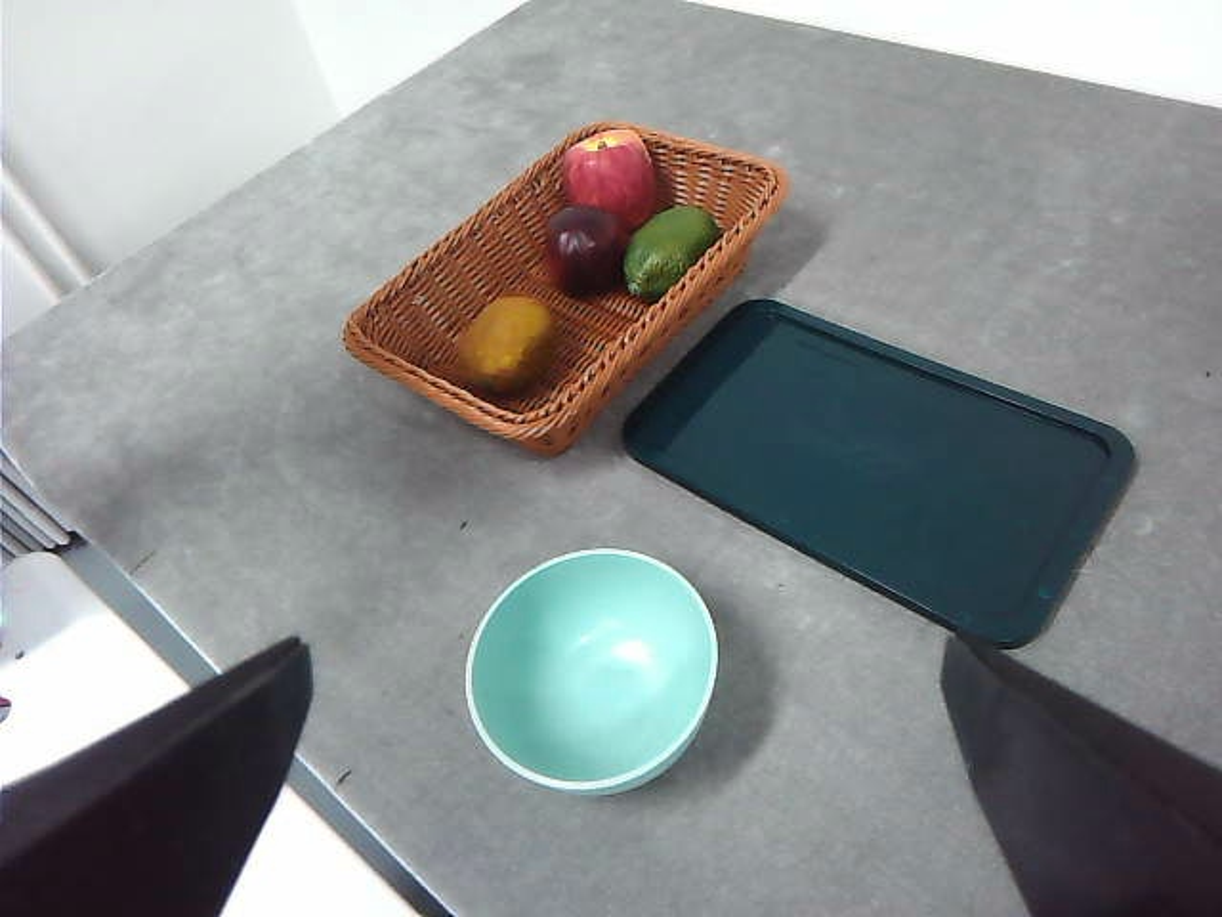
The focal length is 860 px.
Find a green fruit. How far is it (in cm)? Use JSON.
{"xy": [671, 249], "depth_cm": 57.6}
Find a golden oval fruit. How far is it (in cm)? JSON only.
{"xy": [506, 342], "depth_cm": 55.0}
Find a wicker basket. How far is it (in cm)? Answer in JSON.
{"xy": [430, 306], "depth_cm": 60.7}
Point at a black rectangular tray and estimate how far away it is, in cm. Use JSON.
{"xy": [879, 459], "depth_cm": 51.0}
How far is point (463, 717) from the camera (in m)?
0.452
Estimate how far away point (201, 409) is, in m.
0.629
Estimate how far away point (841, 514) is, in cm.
49.0
